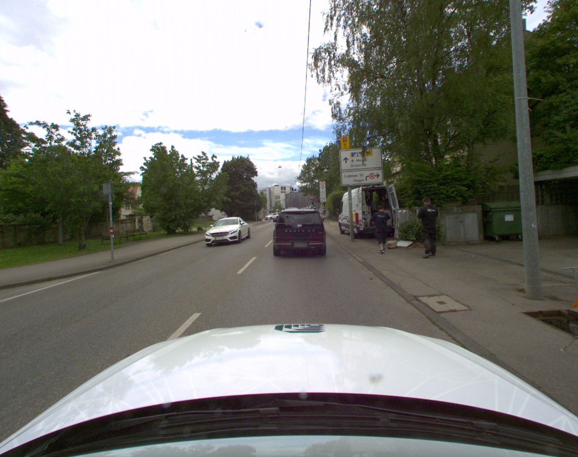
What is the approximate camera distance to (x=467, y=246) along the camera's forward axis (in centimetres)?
1047

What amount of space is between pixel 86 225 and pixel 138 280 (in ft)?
31.6

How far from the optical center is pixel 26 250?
15.5 metres

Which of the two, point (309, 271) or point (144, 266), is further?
point (144, 266)

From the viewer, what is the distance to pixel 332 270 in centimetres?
791

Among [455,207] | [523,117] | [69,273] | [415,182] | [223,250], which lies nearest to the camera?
[523,117]

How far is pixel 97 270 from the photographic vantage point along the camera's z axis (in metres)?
10.2

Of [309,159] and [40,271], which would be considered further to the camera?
[309,159]

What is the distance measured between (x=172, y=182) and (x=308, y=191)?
33933 mm

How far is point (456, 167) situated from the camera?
11.0m

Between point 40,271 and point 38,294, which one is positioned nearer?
point 38,294

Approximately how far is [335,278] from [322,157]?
49.5 metres

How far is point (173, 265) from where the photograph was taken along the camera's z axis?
9899 millimetres

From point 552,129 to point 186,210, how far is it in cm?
2286

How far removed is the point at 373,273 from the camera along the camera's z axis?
7466 millimetres

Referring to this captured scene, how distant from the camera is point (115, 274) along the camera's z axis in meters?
9.17

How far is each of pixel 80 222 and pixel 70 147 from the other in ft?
11.2

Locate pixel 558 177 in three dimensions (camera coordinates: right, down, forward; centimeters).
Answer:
(955, -181, 1035)

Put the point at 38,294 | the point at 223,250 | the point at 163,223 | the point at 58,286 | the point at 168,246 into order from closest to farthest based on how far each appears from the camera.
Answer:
the point at 38,294, the point at 58,286, the point at 223,250, the point at 168,246, the point at 163,223

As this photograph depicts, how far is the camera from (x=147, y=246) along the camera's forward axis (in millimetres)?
17015

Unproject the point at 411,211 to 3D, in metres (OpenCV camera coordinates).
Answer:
(4.96, -0.70, 12.02)

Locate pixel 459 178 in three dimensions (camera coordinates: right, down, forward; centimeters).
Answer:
(641, -185, 1109)

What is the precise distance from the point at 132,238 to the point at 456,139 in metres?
21.9
